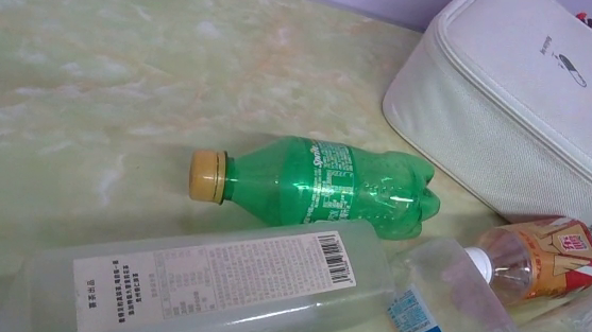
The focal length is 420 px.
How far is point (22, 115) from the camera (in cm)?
25.2
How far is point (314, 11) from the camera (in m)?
0.432
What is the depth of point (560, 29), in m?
0.426
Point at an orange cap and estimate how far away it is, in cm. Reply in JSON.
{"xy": [207, 167], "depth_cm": 23.3}
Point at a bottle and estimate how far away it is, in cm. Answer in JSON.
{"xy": [297, 180], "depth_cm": 23.9}
